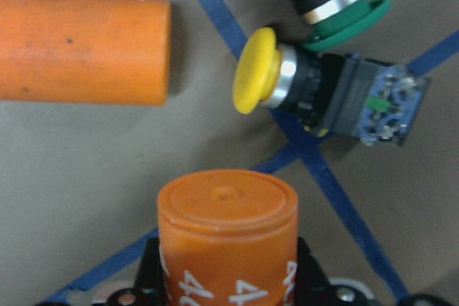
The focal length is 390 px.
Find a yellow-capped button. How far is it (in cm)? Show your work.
Location: (259, 65)
Endpoints: (247, 113), (268, 27)
Apparent size = √((268 − 247)² + (113 − 27)²) = 89 px
Real size ≈ 4.1 cm
Depth = focal length × real size / apparent size = 390 × 4.1 / 89 = 18.0 cm
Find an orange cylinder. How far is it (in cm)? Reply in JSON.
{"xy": [28, 47], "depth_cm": 16.9}
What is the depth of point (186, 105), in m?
0.218
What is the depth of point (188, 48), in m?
0.211
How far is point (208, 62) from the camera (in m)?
0.212
